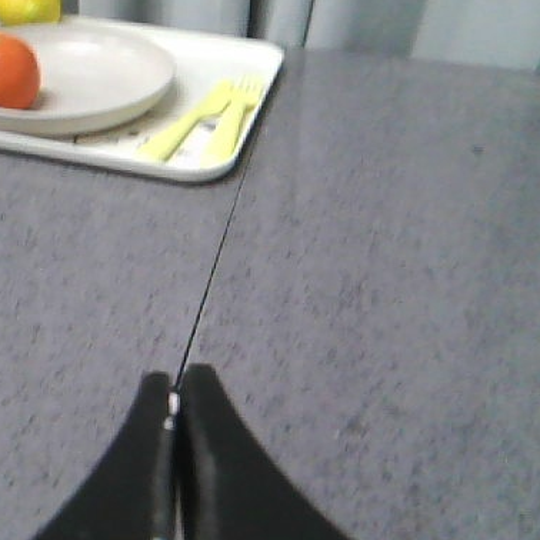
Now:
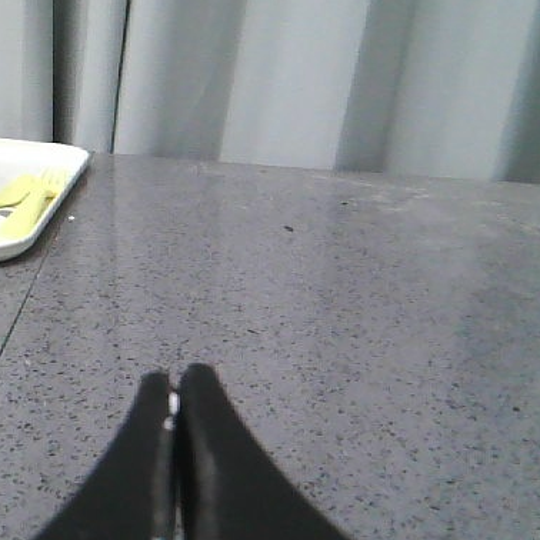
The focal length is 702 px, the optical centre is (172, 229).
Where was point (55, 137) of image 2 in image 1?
[250, 23]
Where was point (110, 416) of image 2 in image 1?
[298, 346]
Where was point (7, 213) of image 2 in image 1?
[212, 127]
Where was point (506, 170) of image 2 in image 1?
out of view
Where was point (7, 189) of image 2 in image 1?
[210, 96]
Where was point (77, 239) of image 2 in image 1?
[272, 155]
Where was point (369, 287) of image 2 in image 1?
out of view
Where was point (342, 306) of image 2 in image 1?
[519, 248]
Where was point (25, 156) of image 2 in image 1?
[222, 52]
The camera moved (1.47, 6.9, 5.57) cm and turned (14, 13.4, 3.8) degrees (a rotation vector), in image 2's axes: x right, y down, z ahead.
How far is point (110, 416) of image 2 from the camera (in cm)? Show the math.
Match in image 1: (298, 346)
Lens distortion: small
Corrected for the turn = (298, 346) rotated by (-14, -13.4, -3.8) degrees = (149, 527)
Parallax in y = 527 - 416 = 111 px
Pixels from centre = 527 - 229 = 298 px
Depth = (focal length · move down - pixels from centre · move ahead) / parallax = (702 · 6.9 - 298 · 5.57) / 111 = (4843.8 - 1659.86) / 111 = 3183.94 / 111 = 28.7 cm
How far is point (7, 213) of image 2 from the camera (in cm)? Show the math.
Match in image 1: (212, 127)
Lens distortion: small
Corrected for the turn = (212, 127) rotated by (-14, -13.4, -3.8) degrees = (45, 303)
Parallax in y = 303 - 213 = 90 px
Pixels from centre = 303 - 229 = 74 px
Depth = (focal length · move down - pixels from centre · move ahead) / parallax = (702 · 6.9 - 74 · 5.57) / 90 = (4843.8 - 412.18) / 90 = 4431.62 / 90 = 49.2 cm
